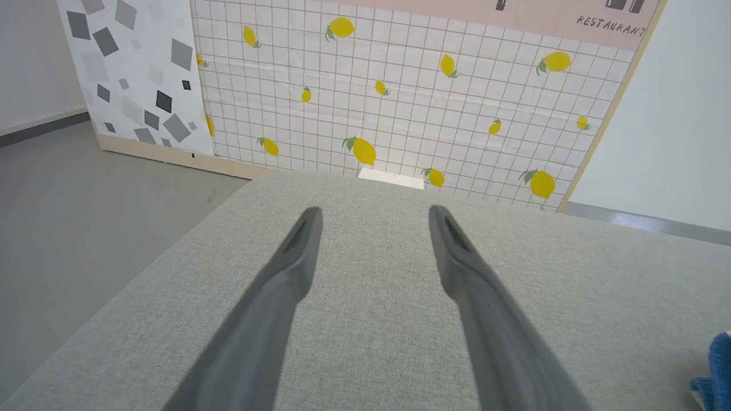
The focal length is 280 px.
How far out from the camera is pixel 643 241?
37.0 centimetres

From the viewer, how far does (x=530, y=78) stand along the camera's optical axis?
29.57 inches

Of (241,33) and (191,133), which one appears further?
(191,133)

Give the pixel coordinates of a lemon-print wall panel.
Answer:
[400,85]

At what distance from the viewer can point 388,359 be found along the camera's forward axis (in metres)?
0.20

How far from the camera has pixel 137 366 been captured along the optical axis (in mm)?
191

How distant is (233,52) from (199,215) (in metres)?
0.52

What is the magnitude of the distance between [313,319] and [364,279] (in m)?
0.06

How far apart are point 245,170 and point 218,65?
1.205 feet

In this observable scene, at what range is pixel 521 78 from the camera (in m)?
0.76

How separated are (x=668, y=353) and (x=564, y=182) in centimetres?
77.0

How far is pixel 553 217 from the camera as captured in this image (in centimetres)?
40.2

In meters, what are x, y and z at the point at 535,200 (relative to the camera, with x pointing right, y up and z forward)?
(0.562, -0.016, 0.912)

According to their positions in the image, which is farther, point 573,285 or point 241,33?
point 241,33

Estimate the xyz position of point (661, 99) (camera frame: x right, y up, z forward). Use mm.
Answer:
(967, 311, 860)

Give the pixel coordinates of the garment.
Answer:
(714, 365)

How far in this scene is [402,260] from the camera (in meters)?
0.29

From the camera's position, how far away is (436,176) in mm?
937

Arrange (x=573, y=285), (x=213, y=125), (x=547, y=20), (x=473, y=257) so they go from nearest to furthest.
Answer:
(x=473, y=257), (x=573, y=285), (x=547, y=20), (x=213, y=125)
